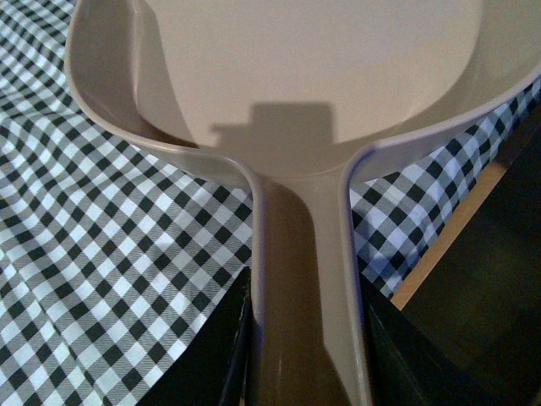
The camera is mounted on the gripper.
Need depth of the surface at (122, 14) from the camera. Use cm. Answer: 20
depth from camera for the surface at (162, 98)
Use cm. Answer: 19
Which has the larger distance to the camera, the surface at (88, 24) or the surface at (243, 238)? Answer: surface at (243, 238)
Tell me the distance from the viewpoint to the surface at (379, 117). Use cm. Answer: 17
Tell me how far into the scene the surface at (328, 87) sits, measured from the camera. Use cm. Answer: 18
